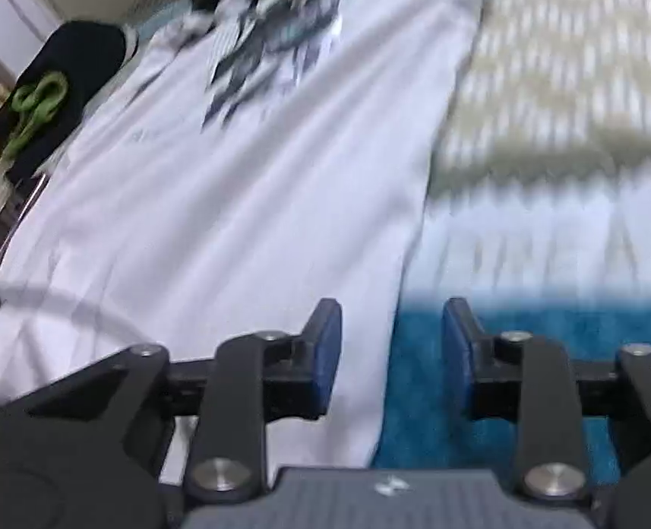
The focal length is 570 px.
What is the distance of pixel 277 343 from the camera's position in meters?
0.104

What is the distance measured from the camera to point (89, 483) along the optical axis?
2.31 inches

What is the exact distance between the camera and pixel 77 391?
8.3 centimetres

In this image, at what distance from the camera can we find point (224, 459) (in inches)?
2.67

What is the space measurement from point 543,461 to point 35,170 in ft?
2.109

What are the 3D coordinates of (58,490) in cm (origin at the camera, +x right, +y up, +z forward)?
(-3.1, -2.6, 5.7)

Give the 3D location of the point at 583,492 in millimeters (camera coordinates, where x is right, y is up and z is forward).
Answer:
(28, -27, 56)

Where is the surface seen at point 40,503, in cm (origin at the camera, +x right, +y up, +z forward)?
(-3.2, -2.7, 5.4)

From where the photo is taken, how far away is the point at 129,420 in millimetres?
75

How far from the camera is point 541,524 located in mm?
52

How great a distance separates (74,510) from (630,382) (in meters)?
0.080

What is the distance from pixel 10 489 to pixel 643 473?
73 millimetres

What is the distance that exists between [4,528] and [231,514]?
2.6cm

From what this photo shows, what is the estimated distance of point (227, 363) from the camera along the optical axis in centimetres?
9.3

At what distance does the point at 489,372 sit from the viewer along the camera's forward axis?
0.094 metres

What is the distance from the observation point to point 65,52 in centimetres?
58.8
